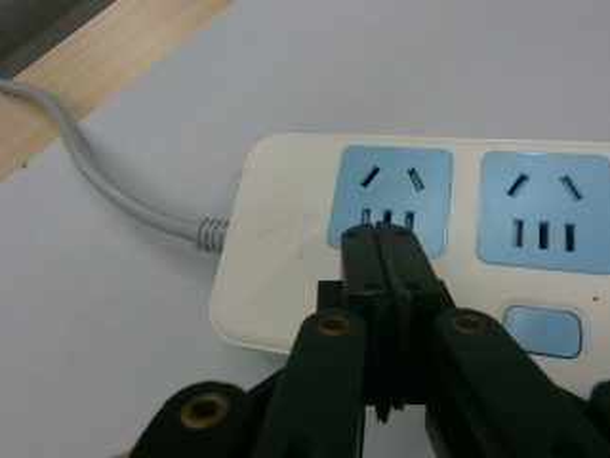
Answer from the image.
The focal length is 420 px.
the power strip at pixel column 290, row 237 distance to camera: 5.0 inches.
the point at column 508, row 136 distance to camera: 5.9 inches.
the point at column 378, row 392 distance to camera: 3.1 inches.
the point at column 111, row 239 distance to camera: 7.3 inches.
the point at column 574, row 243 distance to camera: 4.0 inches.
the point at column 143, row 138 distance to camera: 7.9 inches.
